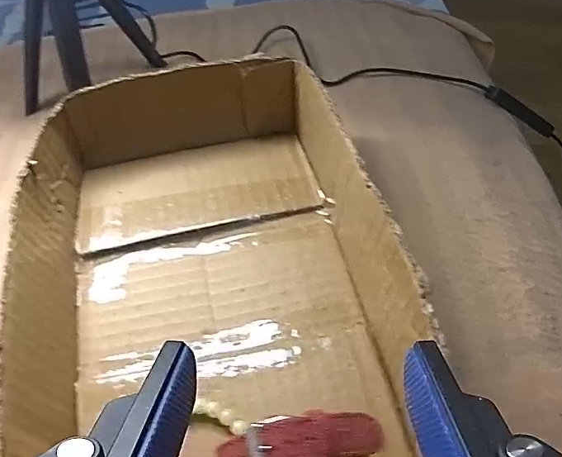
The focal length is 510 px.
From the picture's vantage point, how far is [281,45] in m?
0.434

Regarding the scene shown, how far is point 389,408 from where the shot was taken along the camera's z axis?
220 mm

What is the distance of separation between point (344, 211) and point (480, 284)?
8.9 cm

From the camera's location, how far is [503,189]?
320 mm

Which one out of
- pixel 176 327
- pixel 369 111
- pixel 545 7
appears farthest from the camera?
pixel 545 7

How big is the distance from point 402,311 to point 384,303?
0.017 meters

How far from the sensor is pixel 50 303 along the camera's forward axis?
243mm

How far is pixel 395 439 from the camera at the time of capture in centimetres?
21.1

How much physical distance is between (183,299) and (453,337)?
14.4 cm

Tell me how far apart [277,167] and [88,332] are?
0.156 meters

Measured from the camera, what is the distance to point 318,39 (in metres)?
0.443

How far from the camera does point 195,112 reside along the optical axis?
1.080ft

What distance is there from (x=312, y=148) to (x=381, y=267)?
11.2 cm

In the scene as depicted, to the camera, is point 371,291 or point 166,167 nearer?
point 371,291

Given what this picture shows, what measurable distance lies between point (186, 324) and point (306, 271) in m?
0.070

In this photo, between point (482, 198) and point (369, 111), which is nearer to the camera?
point (482, 198)

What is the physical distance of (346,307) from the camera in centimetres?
25.9

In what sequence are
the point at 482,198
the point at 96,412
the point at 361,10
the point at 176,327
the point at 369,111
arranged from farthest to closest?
1. the point at 361,10
2. the point at 369,111
3. the point at 482,198
4. the point at 176,327
5. the point at 96,412

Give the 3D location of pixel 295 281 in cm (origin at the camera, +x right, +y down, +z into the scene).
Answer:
(0.7, 2.8, 27.2)

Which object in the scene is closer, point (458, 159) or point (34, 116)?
point (458, 159)

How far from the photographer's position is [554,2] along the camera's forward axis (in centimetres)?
121.3

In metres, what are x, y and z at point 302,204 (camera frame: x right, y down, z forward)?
(0.013, -0.014, 0.304)

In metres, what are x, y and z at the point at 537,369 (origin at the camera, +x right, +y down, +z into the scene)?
(0.134, 0.075, 0.236)
